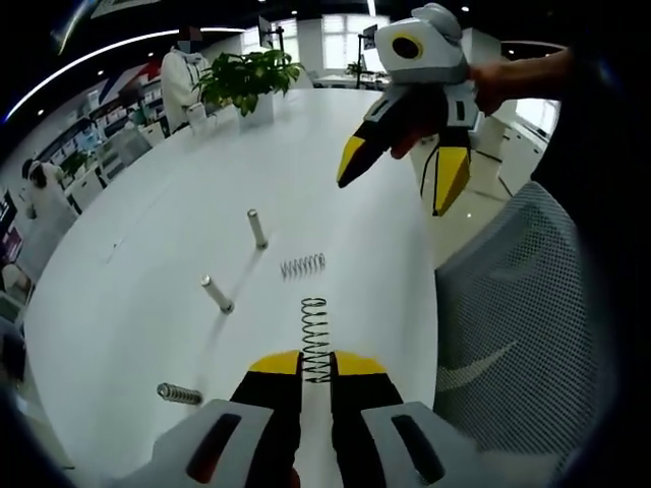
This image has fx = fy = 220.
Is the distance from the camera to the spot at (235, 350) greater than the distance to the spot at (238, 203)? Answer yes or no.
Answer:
no
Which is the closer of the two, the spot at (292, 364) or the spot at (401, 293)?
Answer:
Out of the spot at (292, 364) and the spot at (401, 293), closest to the camera is the spot at (292, 364).
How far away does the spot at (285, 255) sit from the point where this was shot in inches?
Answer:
The z-distance from the camera to the spot at (285, 255) is 10.7 inches.
